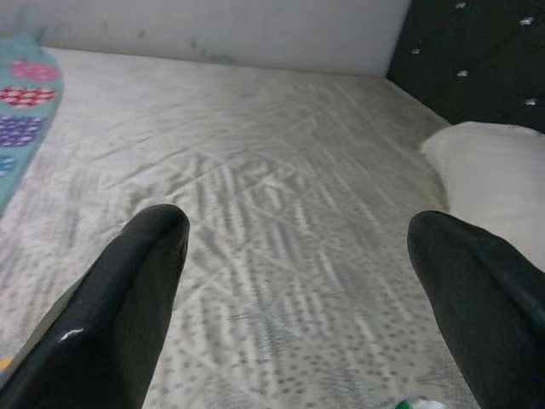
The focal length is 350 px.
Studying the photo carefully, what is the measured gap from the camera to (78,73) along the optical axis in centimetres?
102.6

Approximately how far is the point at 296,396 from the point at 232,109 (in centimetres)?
80.2

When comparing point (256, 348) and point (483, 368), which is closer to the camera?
point (483, 368)

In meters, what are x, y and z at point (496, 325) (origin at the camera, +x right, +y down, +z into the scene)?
(0.043, 0.023, 0.066)

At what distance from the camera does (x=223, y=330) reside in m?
0.446

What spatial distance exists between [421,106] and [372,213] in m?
0.798

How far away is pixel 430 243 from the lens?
0.296 feet

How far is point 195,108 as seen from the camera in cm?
96.7

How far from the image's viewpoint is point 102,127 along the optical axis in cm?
80.6

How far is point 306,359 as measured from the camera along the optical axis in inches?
17.03

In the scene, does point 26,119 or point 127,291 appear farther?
point 26,119

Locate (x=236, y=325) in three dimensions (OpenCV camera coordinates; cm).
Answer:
(-5.0, 16.1, 45.5)

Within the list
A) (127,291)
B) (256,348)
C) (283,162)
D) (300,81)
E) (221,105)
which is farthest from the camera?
(300,81)

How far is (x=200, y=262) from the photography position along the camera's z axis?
529 mm

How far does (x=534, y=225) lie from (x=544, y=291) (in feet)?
1.992

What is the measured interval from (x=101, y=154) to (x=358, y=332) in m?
0.607

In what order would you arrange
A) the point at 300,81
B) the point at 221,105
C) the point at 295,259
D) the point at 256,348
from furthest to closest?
the point at 300,81 > the point at 221,105 > the point at 295,259 > the point at 256,348

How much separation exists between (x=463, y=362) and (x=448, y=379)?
1.473 feet

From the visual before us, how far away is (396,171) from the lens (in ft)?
2.891

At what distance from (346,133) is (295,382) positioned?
0.761 m

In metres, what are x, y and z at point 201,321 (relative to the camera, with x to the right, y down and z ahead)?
(-0.095, 0.155, 0.452)

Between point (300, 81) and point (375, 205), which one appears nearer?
point (375, 205)

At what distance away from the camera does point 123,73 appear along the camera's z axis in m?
1.081
